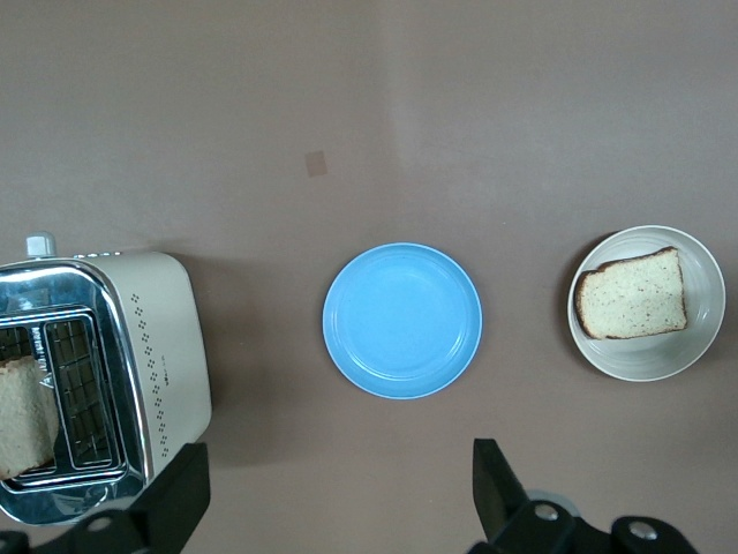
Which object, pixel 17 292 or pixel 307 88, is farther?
pixel 307 88

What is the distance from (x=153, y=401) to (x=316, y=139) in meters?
0.348

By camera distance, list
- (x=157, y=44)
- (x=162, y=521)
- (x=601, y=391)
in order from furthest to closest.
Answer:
(x=601, y=391) → (x=157, y=44) → (x=162, y=521)

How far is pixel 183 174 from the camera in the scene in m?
0.558

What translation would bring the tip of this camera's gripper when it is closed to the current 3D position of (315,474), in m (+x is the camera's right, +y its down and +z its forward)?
(-0.067, 0.198, 0.438)

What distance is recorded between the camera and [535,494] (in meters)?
0.604

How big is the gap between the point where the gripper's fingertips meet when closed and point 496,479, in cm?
6.2

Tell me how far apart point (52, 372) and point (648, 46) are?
74.4 cm

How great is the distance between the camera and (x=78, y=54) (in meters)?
0.541

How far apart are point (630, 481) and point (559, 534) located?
63.5 centimetres

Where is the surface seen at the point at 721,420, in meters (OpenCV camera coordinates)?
(0.468, 0.186, 0.595)

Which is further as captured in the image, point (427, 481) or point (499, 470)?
point (427, 481)

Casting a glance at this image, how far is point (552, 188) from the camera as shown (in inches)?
22.12

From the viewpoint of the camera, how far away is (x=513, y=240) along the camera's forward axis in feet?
1.866

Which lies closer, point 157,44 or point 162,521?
point 162,521

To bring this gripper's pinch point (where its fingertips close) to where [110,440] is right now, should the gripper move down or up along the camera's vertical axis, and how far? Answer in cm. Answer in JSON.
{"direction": "down", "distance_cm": 8.5}

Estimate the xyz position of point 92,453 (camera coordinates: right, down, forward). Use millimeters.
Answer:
(-267, 163, 422)

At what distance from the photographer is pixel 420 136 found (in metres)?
0.554

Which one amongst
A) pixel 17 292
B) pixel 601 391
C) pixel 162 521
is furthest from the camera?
pixel 601 391

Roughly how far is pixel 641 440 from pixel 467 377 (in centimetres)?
25.4

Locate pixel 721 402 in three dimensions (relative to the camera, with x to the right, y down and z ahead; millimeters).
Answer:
(466, 161, 592)

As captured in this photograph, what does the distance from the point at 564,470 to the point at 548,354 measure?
16.4 centimetres

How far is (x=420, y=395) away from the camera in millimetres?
567

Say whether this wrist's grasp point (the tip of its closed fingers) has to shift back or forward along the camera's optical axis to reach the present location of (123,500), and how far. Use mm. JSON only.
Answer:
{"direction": "forward", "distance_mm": 250}

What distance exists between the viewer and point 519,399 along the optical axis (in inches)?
23.28

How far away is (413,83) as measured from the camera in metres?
0.547

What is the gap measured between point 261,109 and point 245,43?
80mm
